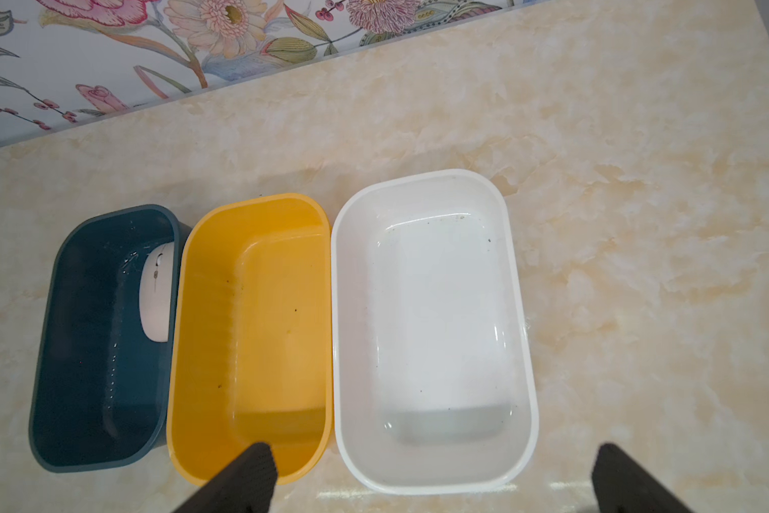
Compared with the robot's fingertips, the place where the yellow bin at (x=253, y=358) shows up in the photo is higher.
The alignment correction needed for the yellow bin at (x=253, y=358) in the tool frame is 7.9 in to the left and 6.2 in down.
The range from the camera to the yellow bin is 14.7 in.
